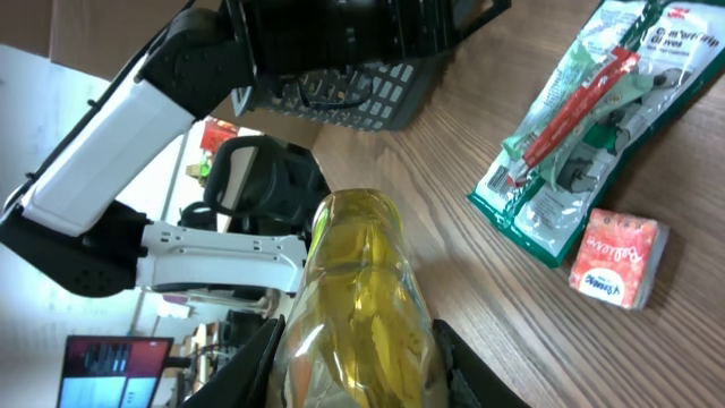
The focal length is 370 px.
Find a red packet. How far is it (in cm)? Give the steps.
Position in the image: (625, 238)
Opposite edges: (604, 301), (633, 215)
Span in pixels = sqrt((633 - 604)^2 + (301 - 215)^2) = 91 px
Real span: about 7.4 cm
Depth = focal length * real span / span in pixels = 370 * 7.4 / 91 = 30.1 cm
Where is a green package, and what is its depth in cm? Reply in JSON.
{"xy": [671, 32], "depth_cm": 31.2}
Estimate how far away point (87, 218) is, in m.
0.339
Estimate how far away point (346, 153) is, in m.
0.832
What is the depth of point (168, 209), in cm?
270.9
